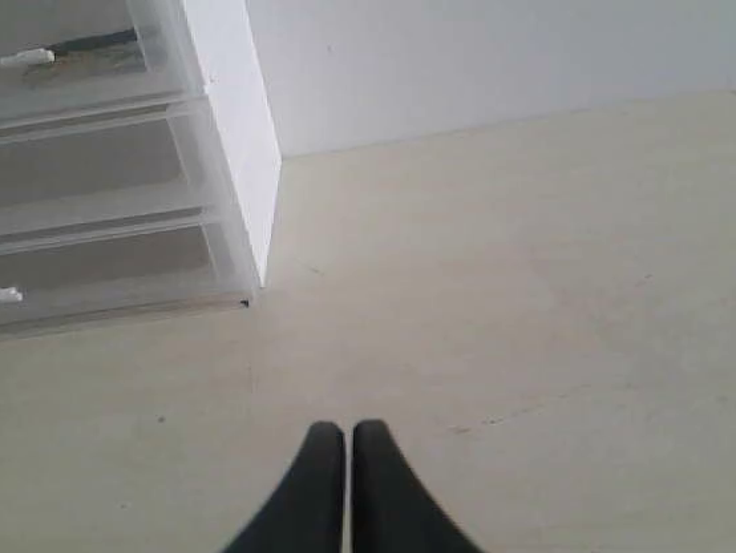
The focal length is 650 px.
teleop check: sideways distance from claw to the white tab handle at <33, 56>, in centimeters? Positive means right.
-18.3
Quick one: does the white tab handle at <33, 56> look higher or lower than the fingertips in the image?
higher
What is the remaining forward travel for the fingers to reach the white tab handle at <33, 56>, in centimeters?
30.9
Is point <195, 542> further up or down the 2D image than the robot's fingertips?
down
